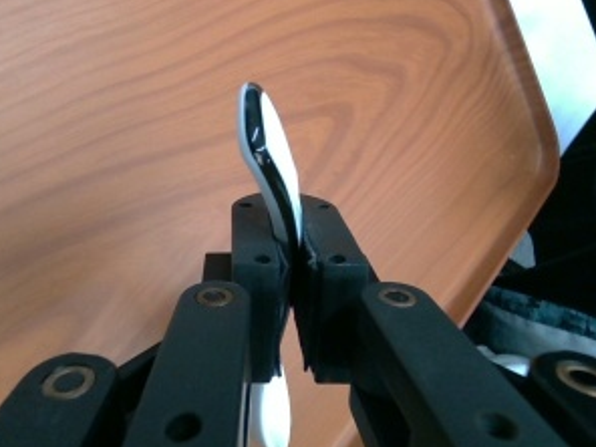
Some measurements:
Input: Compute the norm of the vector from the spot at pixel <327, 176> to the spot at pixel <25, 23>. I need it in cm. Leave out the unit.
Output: 12.6
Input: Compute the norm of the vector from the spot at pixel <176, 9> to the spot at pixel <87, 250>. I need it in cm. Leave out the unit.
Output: 9.3
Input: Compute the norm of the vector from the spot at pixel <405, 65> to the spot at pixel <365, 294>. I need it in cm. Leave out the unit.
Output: 19.5
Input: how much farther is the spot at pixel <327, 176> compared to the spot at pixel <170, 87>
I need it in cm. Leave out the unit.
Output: 4.5
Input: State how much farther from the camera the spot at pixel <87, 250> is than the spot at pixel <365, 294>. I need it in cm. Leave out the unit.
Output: 5.0
